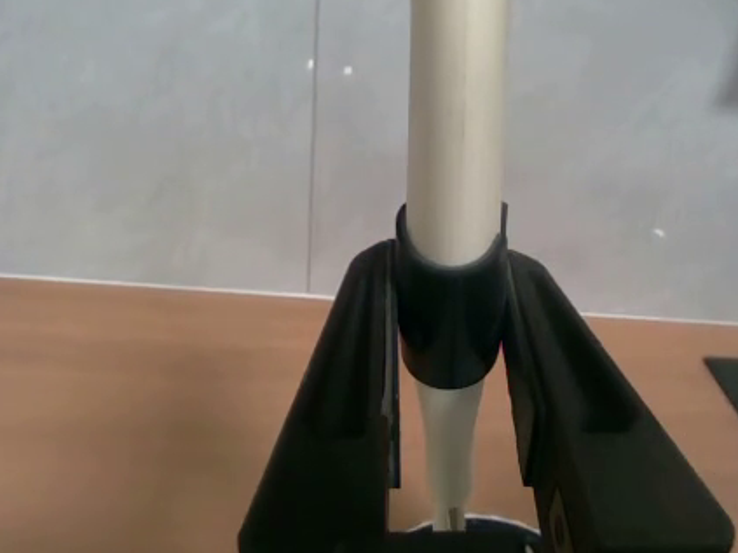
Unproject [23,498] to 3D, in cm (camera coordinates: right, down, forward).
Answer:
(-27.0, 17.3, 44.6)

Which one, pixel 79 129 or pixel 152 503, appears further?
pixel 79 129

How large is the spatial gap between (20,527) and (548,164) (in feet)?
1.912

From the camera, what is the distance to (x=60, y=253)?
0.676 m

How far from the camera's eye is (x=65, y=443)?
490mm

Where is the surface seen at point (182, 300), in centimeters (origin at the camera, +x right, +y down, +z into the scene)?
(-21.4, 2.8, 65.9)

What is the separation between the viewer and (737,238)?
671 mm

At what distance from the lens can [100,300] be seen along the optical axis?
0.641 m

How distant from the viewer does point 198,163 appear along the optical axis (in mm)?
607

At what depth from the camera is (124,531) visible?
43.2cm

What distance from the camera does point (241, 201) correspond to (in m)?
0.634

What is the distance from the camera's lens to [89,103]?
57.0cm

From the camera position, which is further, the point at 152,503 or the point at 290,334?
the point at 290,334

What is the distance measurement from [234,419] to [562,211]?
42.5 cm

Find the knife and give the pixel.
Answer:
(457, 112)

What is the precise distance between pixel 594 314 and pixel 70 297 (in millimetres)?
640

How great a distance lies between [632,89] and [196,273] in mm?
529
